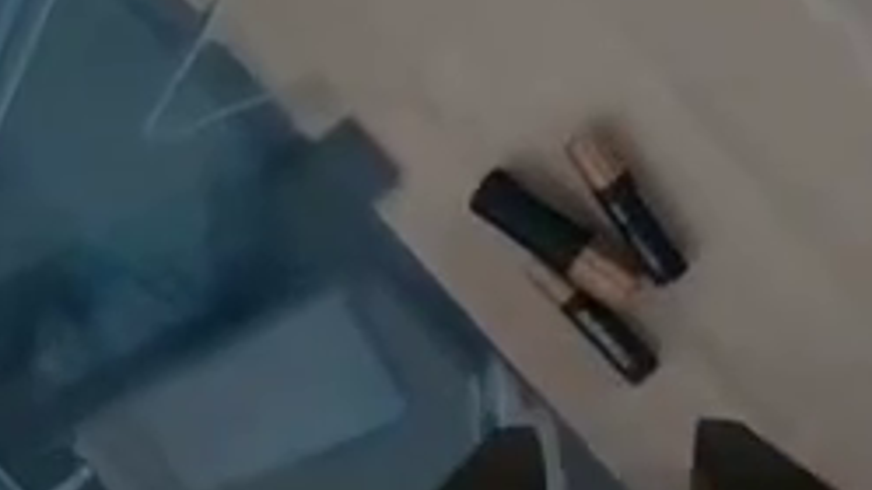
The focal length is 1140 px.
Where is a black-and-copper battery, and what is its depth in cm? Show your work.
Pixel: (593, 152)
Edge pixels: (581, 134), (672, 279)
Size in pixels = √((672 − 581)² + (279 − 134)²) = 171 px
Real size ≈ 4.2 cm
Depth = focal length × real size ÷ size in pixels = 1140 × 4.2 ÷ 171 = 28.0 cm
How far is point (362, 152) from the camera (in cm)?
32.3
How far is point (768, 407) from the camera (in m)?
0.298
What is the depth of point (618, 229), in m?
0.281
